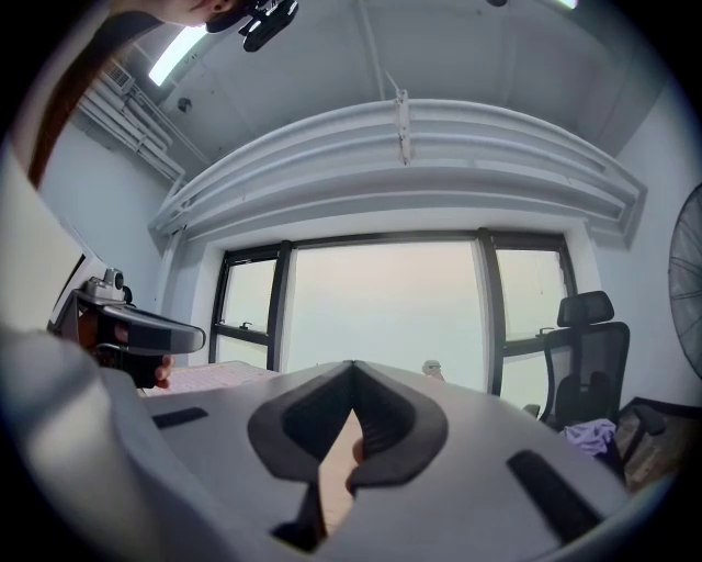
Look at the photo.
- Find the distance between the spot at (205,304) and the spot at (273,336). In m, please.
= 0.98
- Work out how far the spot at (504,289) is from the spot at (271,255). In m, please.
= 2.01
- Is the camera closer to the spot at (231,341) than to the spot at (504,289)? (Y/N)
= N.
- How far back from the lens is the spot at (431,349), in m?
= 1.04
